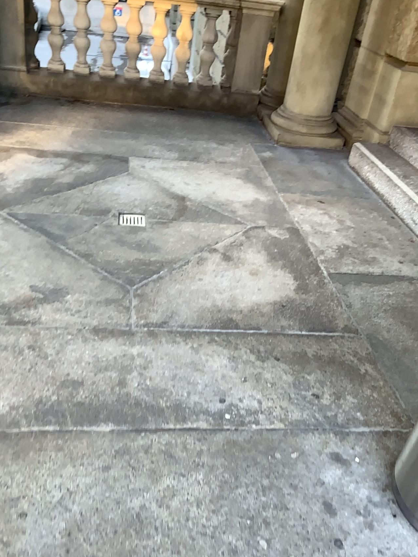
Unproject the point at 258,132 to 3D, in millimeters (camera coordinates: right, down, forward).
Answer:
(437, -1288, 4624)

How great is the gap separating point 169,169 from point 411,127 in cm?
193

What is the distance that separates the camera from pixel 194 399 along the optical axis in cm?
184

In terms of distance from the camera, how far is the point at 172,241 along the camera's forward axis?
9.08 feet

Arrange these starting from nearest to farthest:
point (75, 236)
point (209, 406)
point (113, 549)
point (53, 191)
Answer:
1. point (113, 549)
2. point (209, 406)
3. point (75, 236)
4. point (53, 191)

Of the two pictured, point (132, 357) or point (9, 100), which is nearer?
point (132, 357)

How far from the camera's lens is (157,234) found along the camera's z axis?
2815 mm

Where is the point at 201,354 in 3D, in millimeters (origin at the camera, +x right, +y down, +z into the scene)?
(-28, 295, 2046)

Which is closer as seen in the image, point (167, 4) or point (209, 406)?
point (209, 406)

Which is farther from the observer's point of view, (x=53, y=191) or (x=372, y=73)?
(x=372, y=73)

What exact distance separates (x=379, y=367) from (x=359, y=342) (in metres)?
0.16

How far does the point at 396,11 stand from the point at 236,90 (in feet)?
5.04

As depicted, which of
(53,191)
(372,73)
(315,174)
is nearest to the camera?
(53,191)

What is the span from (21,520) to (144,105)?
4119 millimetres

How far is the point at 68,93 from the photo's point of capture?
15.4 feet

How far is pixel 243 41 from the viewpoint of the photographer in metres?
4.66

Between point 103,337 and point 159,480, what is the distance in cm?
67

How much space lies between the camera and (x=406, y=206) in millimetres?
3341

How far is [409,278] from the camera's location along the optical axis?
2713 millimetres

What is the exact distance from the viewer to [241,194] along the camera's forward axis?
341 cm

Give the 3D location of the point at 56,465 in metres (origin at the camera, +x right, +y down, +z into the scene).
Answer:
(-0.44, 0.54, 1.54)

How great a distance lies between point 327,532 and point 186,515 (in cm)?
39

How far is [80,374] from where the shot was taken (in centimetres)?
186
